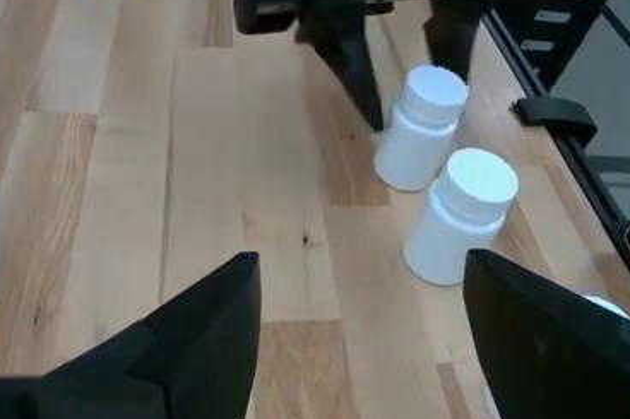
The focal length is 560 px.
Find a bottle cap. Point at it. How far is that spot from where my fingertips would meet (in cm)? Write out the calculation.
Where the fingertips would meet: at (370, 276), depth ≈ 11.0 cm
Bottle cap: at (435, 91), depth ≈ 30.9 cm
Forward = object depth - fingertip depth = 30.9 - 11.0 = 19.9 cm
Right of the fingertips ≈ 5.5 cm
Down from the fingertips ≈ -6.8 cm
Straight-line distance = √(forward² + right² + down²) = √(19.9² + 5.5² + (-6.8)²) = 21.7 cm
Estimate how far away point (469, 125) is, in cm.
40.5
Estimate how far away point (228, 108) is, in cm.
37.1
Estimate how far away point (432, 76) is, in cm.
31.5
